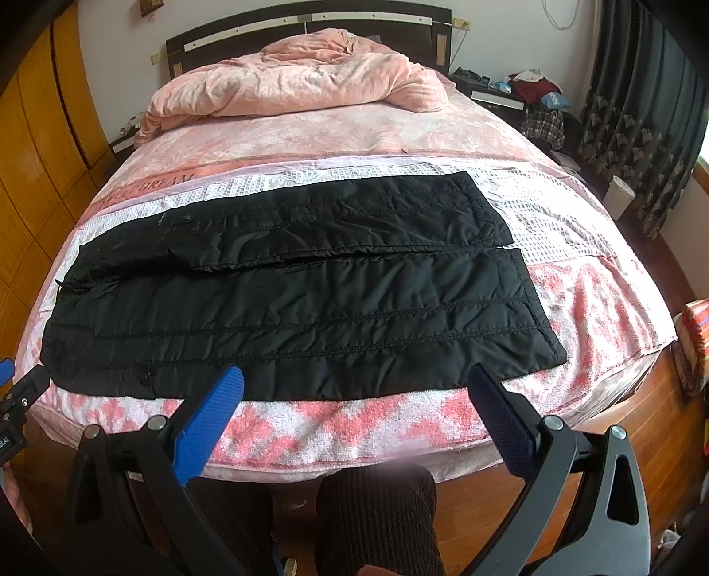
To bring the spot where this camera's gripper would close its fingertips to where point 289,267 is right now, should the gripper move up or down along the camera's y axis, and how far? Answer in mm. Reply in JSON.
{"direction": "up", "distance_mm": 72}

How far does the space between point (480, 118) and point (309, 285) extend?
3.291 feet

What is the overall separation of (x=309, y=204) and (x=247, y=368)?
0.29 metres

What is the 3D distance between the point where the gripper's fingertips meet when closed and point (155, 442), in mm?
96

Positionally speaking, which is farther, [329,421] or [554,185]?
[554,185]

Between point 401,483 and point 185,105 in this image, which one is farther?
point 185,105

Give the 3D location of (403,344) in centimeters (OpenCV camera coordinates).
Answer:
(5.2, 5.7, 29.7)

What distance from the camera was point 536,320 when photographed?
310 mm

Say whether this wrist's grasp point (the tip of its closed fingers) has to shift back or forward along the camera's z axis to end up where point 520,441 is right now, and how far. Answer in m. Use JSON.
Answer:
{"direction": "back", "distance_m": 0.064}

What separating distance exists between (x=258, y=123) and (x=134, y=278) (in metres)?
0.70

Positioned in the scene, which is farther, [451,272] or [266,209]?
[266,209]

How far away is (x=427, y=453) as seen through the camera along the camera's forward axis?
235 mm

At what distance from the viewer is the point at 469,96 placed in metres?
1.37

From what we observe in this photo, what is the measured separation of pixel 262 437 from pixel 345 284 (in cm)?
21.1

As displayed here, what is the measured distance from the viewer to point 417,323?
314 millimetres

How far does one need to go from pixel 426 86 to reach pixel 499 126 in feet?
1.08

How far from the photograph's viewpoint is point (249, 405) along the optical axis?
268mm

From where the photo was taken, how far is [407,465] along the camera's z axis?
0.834 feet

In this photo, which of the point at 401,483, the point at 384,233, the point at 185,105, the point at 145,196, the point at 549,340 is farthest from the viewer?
the point at 185,105

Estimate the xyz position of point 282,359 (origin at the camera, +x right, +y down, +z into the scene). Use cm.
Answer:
(-8.5, 7.6, 29.7)

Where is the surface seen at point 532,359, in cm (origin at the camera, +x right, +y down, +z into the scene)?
(21.5, 8.2, 27.6)

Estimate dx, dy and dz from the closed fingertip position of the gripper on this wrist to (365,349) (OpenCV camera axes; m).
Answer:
(0.009, 0.027, 0.170)

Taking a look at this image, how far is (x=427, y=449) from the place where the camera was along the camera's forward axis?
9.20 inches

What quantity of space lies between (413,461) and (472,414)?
0.08 metres

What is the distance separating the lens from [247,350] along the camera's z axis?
0.30 metres

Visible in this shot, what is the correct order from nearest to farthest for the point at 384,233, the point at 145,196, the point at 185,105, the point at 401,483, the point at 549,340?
the point at 401,483
the point at 549,340
the point at 384,233
the point at 145,196
the point at 185,105

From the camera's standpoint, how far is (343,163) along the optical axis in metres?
0.55
